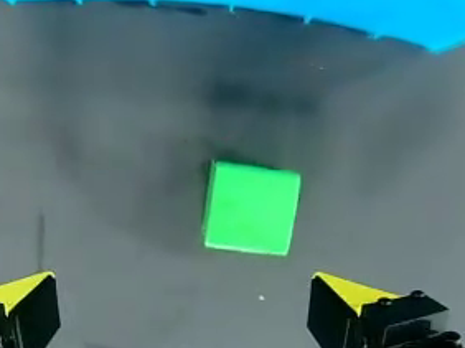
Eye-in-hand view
The green cube: how wide? Answer in a sentence. Answer: To grasp the green cube, the gripper must open about 1.2 inches.
Find the depth of the green cube. Answer in a sentence. Answer: From where the picture was taken, the green cube is about 4.6 inches away.
